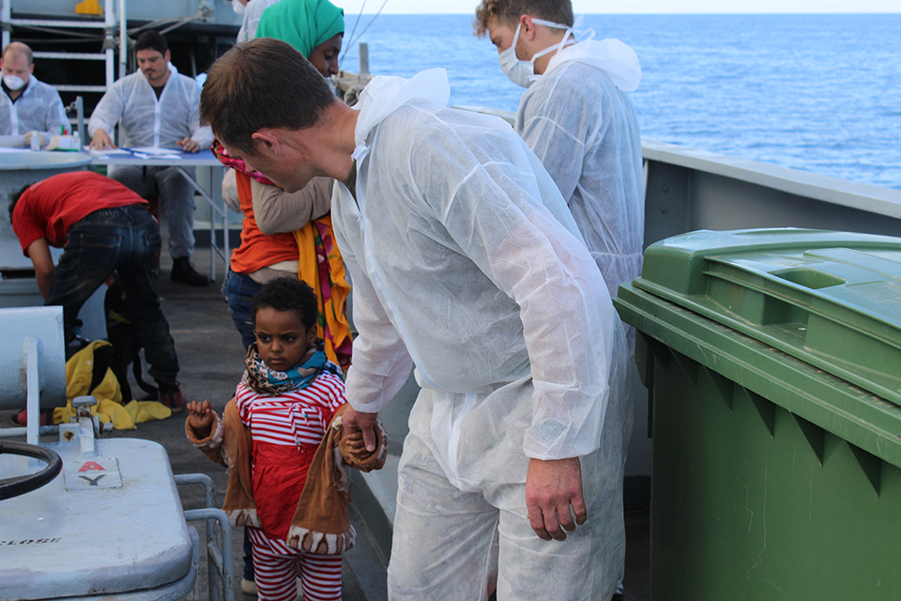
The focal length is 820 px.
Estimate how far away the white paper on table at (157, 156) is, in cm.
624.2
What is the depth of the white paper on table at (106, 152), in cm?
631.6
